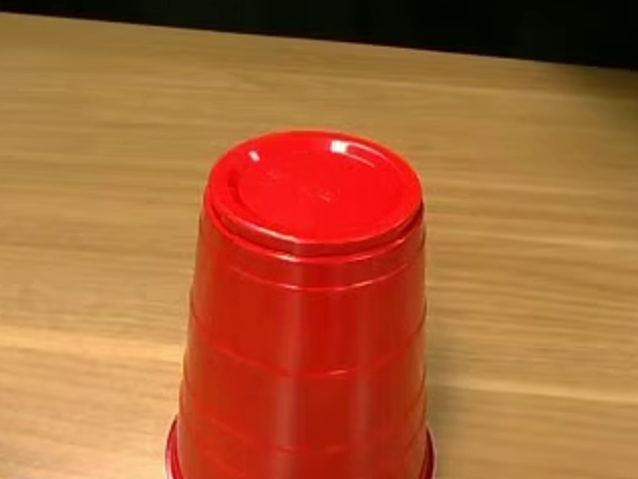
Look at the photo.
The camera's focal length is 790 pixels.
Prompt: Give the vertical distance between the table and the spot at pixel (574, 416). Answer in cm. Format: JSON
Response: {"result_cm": 0.0}

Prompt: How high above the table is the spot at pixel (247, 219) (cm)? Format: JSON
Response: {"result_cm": 11.3}

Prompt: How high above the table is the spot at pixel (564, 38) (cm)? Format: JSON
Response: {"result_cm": 0.0}

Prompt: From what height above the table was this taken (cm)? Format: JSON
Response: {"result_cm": 23.1}

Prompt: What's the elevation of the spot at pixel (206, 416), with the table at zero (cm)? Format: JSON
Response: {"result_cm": 4.7}

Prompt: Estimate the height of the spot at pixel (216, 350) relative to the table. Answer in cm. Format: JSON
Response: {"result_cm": 7.2}

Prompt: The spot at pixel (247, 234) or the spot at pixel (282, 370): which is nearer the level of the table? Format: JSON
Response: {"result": "spot at pixel (282, 370)"}

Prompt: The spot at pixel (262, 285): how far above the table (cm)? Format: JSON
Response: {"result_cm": 9.8}

